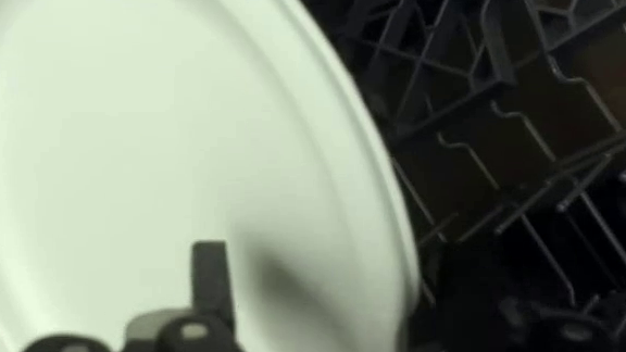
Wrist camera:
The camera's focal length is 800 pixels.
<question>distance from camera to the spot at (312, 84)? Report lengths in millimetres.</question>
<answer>About 131 millimetres</answer>
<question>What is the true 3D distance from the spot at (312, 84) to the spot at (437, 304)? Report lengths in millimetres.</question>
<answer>About 59 millimetres</answer>
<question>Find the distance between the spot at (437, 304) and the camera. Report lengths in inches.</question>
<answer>About 6.5 inches</answer>
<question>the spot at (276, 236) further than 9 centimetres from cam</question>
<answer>Yes</answer>
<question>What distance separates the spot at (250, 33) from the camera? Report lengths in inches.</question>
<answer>About 5.2 inches</answer>
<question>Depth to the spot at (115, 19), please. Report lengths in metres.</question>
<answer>About 0.170 metres</answer>
